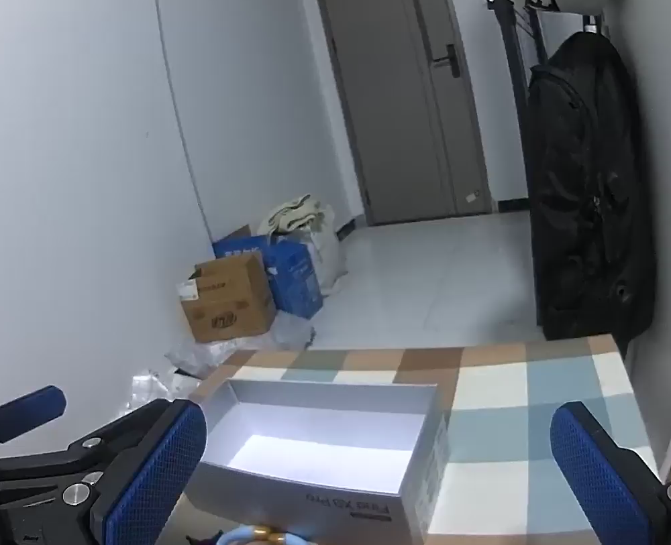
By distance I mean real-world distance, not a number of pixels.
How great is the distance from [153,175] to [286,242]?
58.1 centimetres

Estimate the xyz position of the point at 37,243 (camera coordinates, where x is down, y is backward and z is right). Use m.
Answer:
(-0.081, -0.886, -0.795)

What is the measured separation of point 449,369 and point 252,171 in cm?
161.5

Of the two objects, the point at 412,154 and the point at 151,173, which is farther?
the point at 412,154

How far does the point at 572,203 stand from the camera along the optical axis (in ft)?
1.440

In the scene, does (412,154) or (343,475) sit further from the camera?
(412,154)

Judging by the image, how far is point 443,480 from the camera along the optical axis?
9.84 inches

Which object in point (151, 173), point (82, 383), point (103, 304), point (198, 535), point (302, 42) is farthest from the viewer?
point (302, 42)

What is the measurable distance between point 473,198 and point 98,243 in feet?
7.053

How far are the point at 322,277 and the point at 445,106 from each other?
139.8 cm

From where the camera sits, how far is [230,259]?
1351 mm

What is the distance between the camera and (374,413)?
290 mm

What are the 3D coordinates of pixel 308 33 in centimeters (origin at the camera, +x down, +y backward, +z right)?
(-156.6, -238.9, -21.5)

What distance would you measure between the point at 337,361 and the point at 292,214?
1.226 metres

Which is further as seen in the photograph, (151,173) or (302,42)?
(302,42)

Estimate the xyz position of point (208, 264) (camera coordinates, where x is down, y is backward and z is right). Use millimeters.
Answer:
(-29, -1389, -442)

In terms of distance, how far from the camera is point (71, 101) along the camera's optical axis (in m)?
0.964

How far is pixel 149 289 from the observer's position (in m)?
1.245

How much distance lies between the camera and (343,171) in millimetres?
2730

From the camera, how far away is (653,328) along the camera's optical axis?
1.471 feet

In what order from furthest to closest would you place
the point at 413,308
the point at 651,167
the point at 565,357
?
the point at 413,308 → the point at 651,167 → the point at 565,357

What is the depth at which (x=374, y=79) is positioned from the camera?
95.88 inches

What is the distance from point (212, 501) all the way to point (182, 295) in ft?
3.562
